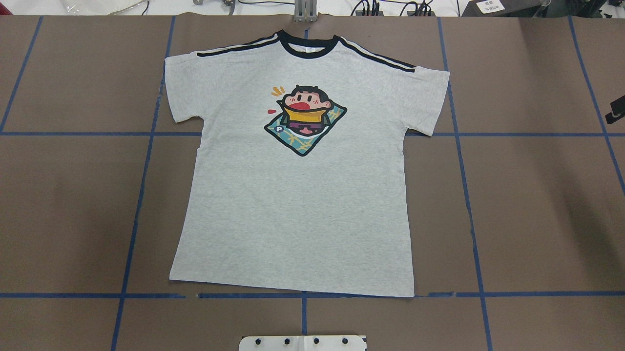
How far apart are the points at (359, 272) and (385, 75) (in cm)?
54.6
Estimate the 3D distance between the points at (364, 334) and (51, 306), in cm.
68.3
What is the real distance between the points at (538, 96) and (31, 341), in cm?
135.7
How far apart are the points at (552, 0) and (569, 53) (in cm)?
28.5
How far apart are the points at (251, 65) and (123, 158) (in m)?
0.421
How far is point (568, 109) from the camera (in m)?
0.937
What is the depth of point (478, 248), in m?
0.796
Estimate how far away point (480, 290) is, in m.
0.765
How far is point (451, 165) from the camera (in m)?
0.872
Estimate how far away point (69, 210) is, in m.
0.821
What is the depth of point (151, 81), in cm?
94.8
